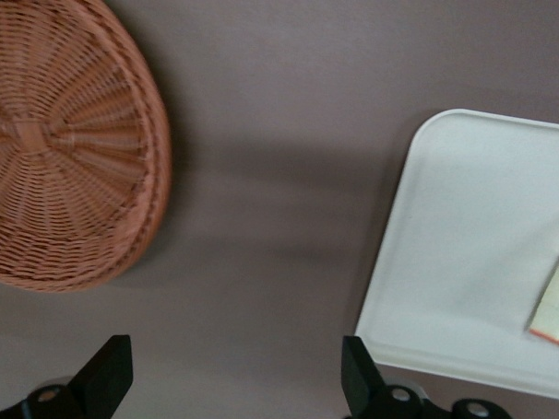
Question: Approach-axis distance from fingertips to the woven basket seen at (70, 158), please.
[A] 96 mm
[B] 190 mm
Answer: B

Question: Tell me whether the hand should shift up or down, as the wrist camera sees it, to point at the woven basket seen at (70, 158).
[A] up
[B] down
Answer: A

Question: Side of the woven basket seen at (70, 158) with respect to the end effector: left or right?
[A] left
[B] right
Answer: A

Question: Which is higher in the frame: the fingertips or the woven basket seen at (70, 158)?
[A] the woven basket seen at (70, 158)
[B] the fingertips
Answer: A

